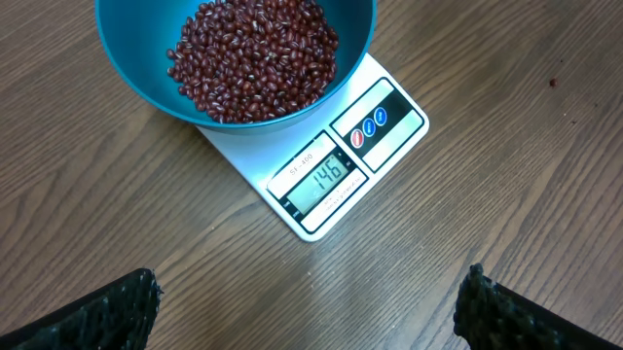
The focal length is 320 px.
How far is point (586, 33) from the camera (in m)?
0.326
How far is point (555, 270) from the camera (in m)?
0.277
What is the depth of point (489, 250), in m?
0.275
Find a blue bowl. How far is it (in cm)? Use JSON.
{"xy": [139, 23], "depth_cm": 21.4}
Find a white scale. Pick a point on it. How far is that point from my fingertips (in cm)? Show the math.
Where the fingertips would meet: at (310, 288), depth: about 9.5 cm
White scale: at (312, 165), depth: about 25.9 cm
Forward = object depth - fingertip depth = 25.9 - 9.5 = 16.4 cm
Right of the fingertips: about 0.1 cm
Down from the fingertips: about -4.2 cm
Total distance = sqrt(forward^2 + right^2 + down^2) = sqrt(16.4^2 + 0.1^2 + (-4.2)^2) = 16.9 cm
